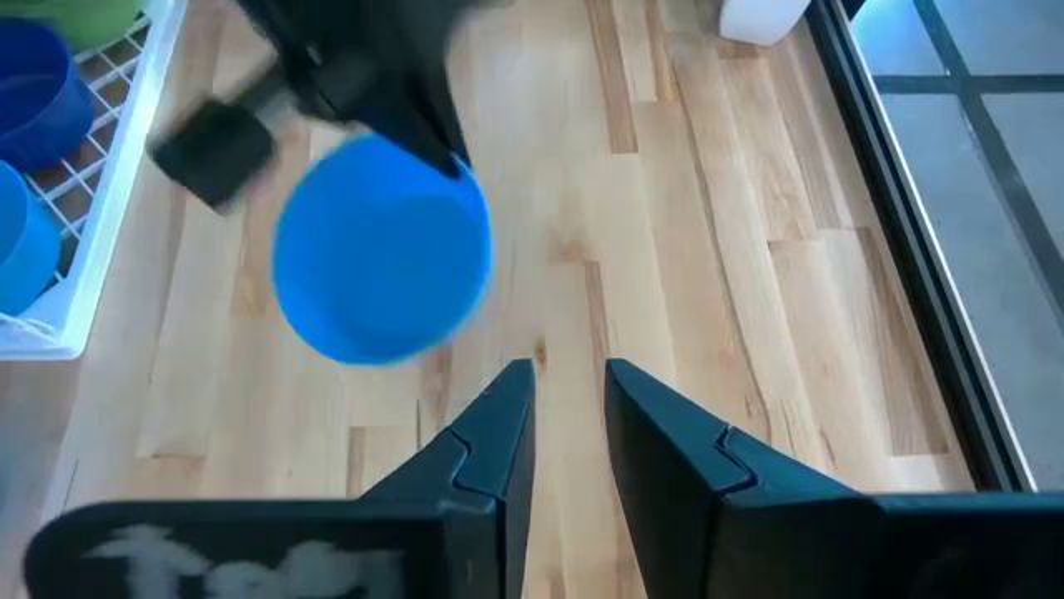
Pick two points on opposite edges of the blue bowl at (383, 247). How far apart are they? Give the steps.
Physical span ≈ 11.1 cm
Opposite edges: (280, 222), (482, 290)
Span in the image = √((482 - 280)² + (290 - 222)²) = 213 px
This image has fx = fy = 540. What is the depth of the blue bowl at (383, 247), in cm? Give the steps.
Distance from the camera = focal length · physical span / span in the image = 540 · 11.1 / 213 = 28.1 cm
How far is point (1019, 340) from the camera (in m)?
1.348
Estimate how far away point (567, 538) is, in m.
0.327
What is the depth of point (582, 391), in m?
0.363
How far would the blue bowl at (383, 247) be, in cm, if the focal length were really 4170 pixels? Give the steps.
Distance from the camera = focal length · physical span / span in the image = 4170 · 11.1 / 213 = 217.3 cm
